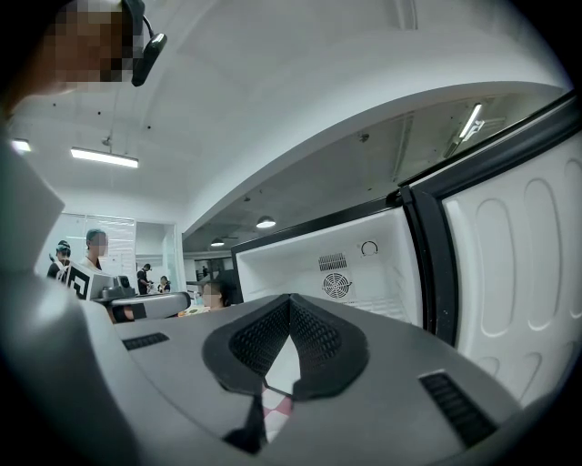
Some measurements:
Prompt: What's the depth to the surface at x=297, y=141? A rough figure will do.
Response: 1.20 meters

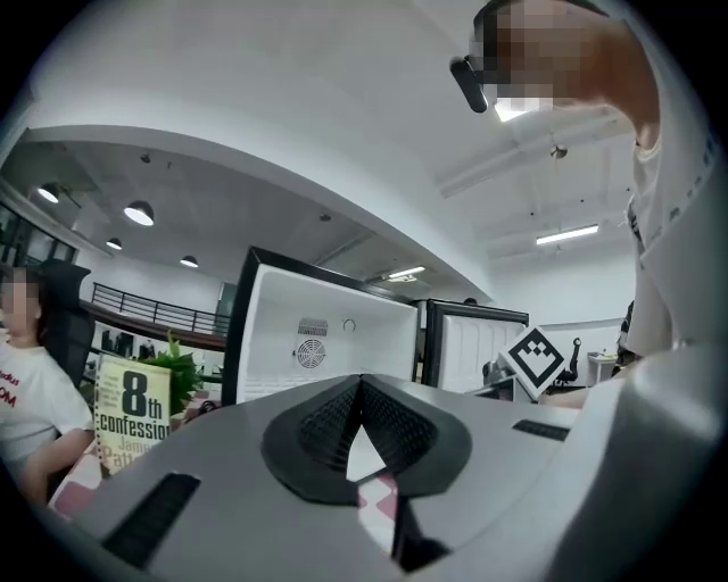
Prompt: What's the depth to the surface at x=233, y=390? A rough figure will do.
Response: 0.18 meters

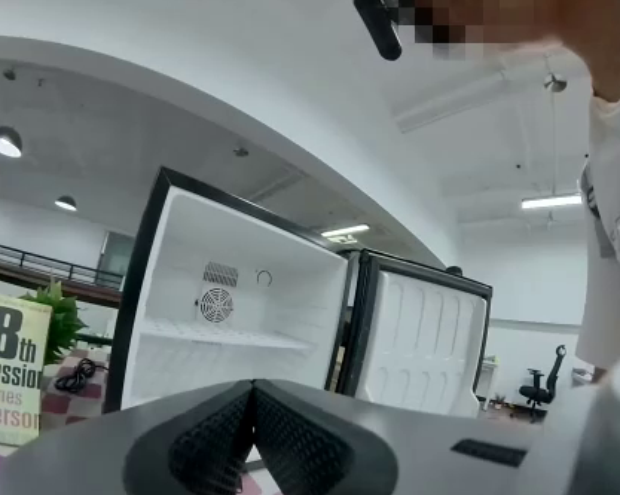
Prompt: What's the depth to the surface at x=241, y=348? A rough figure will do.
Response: 0.52 meters

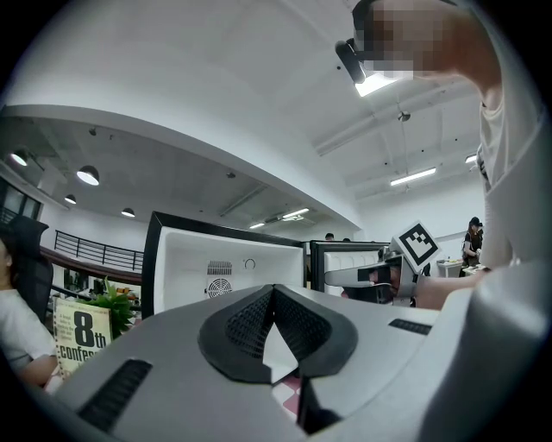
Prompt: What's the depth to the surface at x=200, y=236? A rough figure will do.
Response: 0.22 meters

